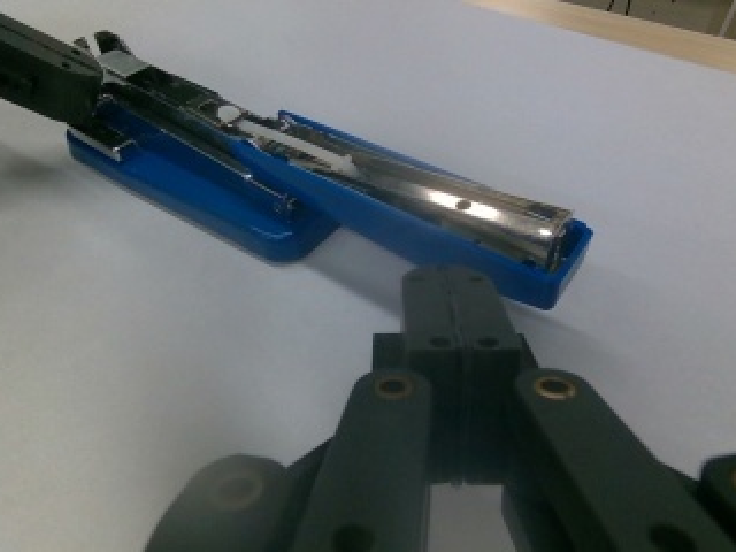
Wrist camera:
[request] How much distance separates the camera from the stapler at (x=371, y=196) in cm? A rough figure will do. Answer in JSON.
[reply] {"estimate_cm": 15}
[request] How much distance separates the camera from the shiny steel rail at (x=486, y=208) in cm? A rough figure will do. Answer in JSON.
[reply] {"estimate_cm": 13}
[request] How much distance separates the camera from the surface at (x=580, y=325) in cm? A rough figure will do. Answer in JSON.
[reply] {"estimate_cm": 15}
